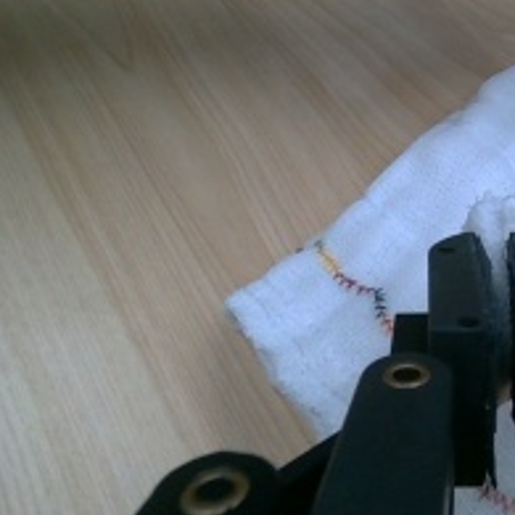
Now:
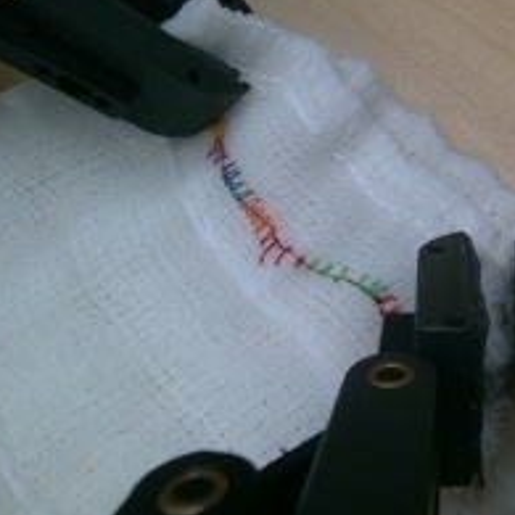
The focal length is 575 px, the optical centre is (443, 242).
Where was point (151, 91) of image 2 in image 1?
moved
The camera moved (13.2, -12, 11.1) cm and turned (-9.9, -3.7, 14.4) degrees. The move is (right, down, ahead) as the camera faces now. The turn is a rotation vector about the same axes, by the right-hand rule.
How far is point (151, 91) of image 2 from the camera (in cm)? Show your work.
Match in image 1: it moved, so can't triangulate
Estimated depth ≈ 9.5 cm
